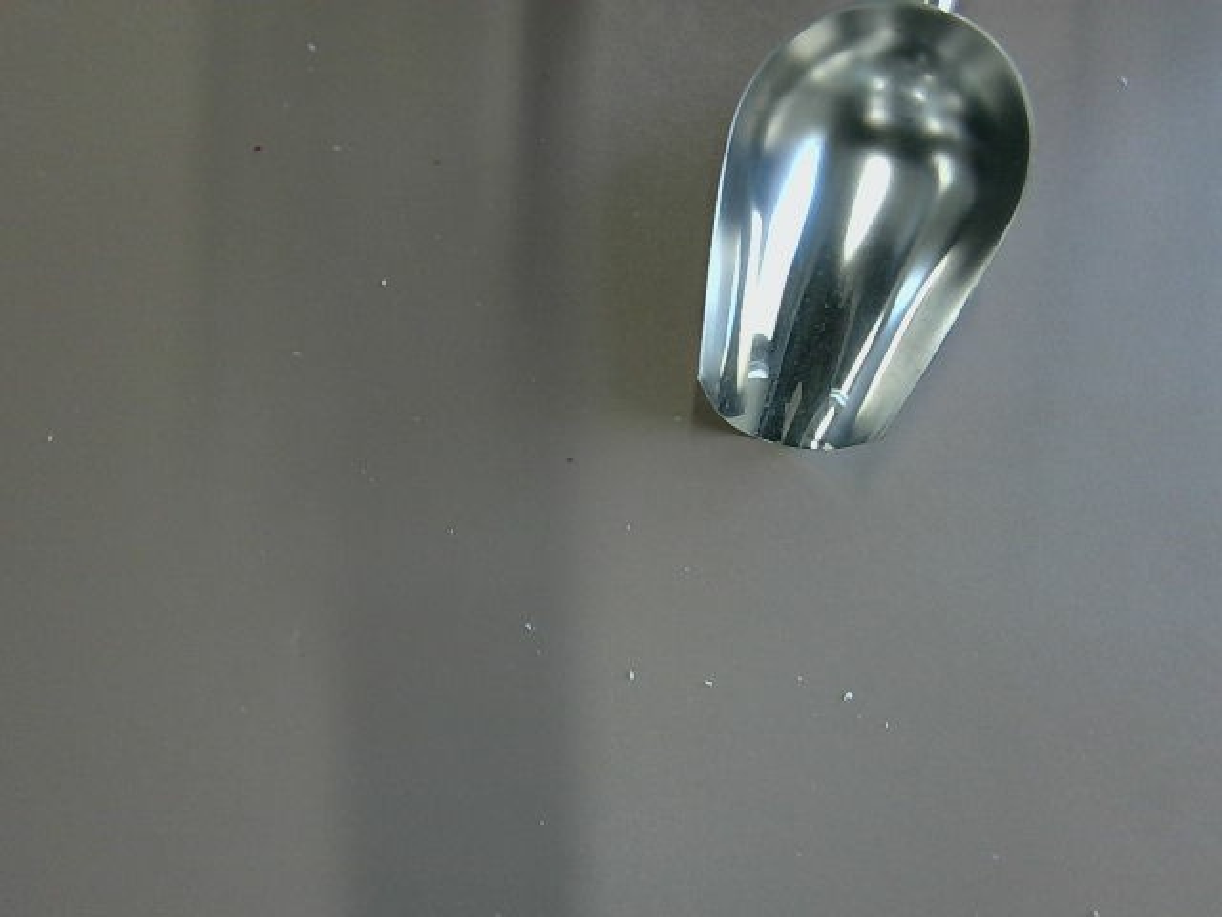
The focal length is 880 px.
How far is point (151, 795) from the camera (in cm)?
34.0
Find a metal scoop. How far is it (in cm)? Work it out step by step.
Location: (860, 251)
Endpoints: (717, 190), (993, 251)
Size in the image = √((993 − 717)² + (251 − 190)²) = 283 px
Real size ≈ 9.3 cm
Depth = focal length × real size / size in the image = 880 × 9.3 / 283 = 28.9 cm
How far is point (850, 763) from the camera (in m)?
0.328
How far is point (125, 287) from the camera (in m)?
0.337
